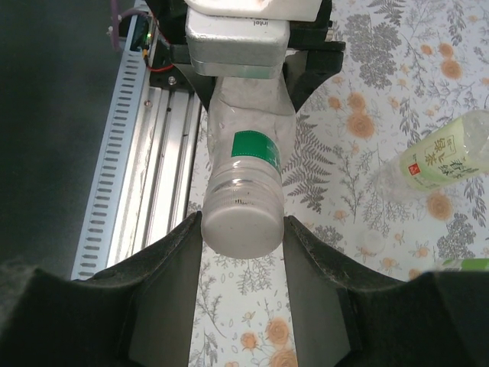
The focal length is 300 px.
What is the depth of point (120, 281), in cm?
6.8
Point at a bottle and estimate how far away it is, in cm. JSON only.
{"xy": [452, 154], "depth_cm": 30.7}
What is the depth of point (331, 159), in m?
0.461
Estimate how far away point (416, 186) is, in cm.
37.6
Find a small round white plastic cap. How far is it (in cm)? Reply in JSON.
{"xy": [241, 219], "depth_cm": 13.1}
